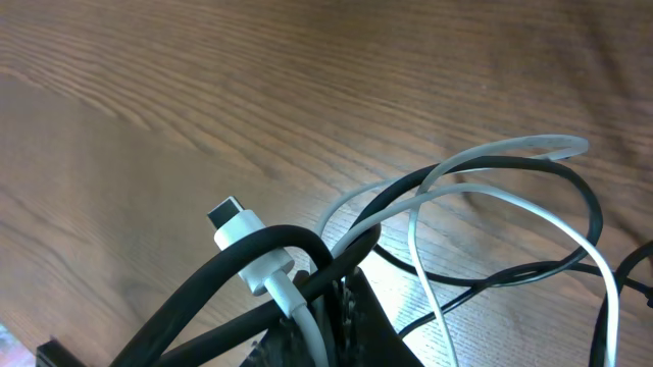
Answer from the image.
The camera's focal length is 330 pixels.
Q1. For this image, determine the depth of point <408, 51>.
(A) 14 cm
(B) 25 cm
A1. B

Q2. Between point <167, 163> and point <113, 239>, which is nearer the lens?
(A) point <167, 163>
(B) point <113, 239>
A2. A

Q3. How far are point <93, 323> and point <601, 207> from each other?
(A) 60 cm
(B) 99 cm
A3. A

